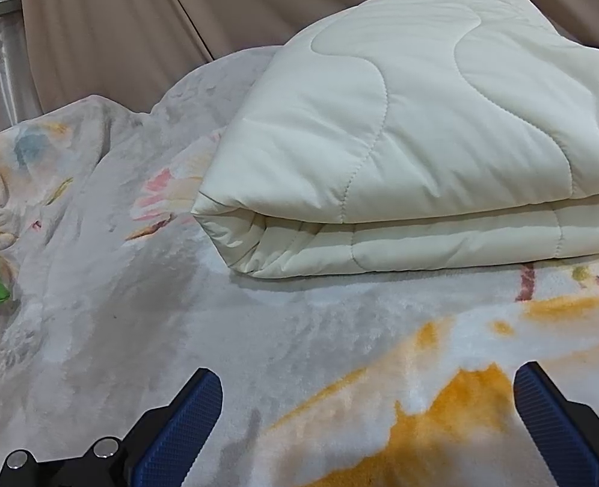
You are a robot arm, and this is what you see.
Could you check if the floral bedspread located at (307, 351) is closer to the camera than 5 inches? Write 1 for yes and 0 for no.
0
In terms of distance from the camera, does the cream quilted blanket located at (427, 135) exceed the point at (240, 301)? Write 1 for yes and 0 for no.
0
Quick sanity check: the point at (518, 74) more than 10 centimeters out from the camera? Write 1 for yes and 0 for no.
1
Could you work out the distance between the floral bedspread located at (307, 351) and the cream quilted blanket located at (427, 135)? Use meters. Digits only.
0.114
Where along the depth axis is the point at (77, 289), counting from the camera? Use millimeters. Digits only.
284
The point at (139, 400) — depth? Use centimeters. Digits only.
17.0
